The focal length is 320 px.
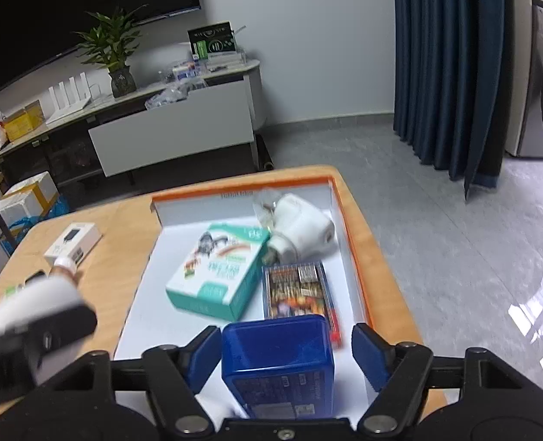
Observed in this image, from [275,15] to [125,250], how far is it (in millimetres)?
1348

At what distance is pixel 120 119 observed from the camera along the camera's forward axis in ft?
3.371

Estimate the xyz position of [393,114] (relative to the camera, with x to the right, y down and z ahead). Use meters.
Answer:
(0.613, -0.554, 1.498)

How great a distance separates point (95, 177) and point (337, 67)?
1345mm

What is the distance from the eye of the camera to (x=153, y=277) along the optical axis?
33.9cm

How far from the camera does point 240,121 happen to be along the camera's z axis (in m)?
1.121

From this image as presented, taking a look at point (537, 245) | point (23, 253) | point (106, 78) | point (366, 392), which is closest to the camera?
point (366, 392)

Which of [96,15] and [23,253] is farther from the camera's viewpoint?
[96,15]

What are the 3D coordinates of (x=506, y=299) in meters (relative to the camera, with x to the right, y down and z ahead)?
(0.629, 0.194, 0.673)

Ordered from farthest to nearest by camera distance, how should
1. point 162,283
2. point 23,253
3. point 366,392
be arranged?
point 23,253
point 162,283
point 366,392

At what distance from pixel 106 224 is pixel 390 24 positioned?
1.543m

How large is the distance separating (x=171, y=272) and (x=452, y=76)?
1159 millimetres

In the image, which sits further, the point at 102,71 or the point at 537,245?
the point at 102,71

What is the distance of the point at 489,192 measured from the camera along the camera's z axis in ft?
3.468

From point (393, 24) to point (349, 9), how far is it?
0.775 feet

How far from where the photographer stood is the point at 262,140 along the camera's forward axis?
1.492m

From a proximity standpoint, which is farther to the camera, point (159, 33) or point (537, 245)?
point (159, 33)

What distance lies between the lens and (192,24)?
1267 millimetres

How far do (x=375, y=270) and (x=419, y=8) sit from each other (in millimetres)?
1274

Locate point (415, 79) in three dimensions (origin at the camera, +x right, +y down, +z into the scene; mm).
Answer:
(617, -635, 1210)

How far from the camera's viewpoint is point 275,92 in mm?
1532

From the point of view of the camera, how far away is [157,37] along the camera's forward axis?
1276 mm

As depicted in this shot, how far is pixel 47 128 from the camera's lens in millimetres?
1133
